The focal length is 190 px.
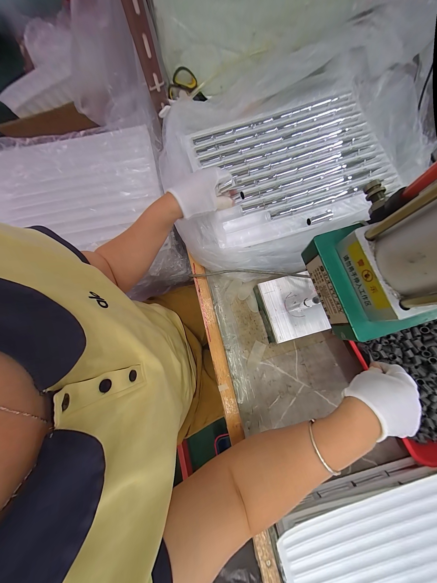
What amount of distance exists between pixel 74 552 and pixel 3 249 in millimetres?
227

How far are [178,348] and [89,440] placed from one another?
0.911 ft

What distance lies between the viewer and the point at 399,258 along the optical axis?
12.4 centimetres

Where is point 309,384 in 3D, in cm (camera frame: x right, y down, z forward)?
(18.4, 18.9, 38.3)

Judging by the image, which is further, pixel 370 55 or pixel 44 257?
pixel 370 55

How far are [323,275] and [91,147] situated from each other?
1.986ft

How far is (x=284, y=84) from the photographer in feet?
1.386

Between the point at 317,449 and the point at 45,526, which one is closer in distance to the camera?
the point at 45,526

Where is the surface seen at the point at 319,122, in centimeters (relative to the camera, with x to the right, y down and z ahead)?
(23.3, -39.1, 43.6)

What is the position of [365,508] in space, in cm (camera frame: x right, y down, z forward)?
(21.6, 31.8, 27.6)

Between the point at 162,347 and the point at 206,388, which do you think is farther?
the point at 206,388

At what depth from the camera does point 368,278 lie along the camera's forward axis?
0.146 m

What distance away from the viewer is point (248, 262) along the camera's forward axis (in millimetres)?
381

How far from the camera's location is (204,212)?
0.336 meters

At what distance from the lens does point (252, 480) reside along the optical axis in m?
0.255

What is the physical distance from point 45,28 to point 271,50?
0.712 metres

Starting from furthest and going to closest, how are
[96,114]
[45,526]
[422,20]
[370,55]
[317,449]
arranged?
[96,114] → [370,55] → [422,20] → [317,449] → [45,526]

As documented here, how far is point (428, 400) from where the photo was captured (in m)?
0.324

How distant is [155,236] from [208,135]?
288 mm

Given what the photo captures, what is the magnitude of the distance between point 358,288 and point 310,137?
1.481 ft

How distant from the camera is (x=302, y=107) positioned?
0.442 metres

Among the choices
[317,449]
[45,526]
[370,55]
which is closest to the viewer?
[45,526]

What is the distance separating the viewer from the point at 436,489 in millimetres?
278
